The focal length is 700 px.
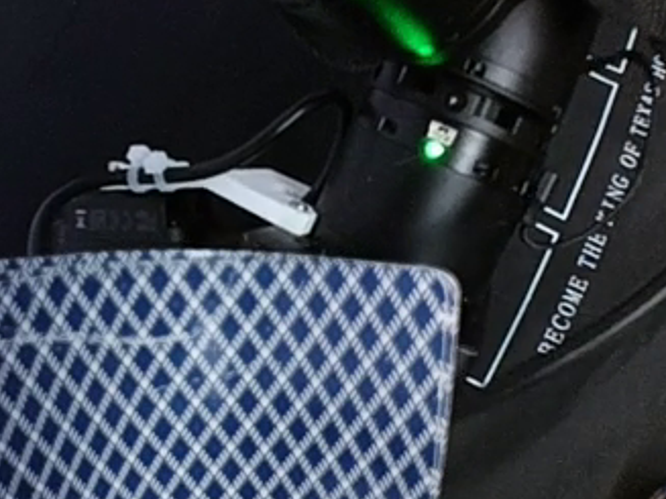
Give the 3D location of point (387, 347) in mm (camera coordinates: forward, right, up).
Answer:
(75, 6, -11)

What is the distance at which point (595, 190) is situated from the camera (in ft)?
0.928

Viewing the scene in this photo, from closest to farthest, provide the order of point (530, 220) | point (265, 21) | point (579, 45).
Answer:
point (579, 45)
point (530, 220)
point (265, 21)

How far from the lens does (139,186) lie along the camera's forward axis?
215 millimetres

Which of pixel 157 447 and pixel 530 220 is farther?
pixel 530 220

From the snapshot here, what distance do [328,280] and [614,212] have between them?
0.238 meters

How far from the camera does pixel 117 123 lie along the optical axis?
32.2 cm

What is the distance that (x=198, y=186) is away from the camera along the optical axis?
0.730 feet

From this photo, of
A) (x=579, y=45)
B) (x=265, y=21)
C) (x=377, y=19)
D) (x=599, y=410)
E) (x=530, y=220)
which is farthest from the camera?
(x=265, y=21)

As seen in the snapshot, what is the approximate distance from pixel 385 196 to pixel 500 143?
3.3 cm

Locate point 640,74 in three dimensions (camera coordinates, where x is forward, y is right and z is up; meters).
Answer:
(0.293, 0.143, 0.077)

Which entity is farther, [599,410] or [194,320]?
[599,410]

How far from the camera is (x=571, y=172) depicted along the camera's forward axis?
286mm

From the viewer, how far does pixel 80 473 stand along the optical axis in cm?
7.0

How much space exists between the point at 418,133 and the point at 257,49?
170 mm

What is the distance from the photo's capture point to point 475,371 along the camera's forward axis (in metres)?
0.271

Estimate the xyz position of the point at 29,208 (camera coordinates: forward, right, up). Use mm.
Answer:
(316, -148, 19)

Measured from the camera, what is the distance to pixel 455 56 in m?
0.159

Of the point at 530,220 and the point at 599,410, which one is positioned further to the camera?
the point at 530,220

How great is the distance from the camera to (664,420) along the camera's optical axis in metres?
0.255

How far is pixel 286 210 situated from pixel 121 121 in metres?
0.157

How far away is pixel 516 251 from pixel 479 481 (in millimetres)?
93

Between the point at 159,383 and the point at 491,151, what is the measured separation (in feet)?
0.406
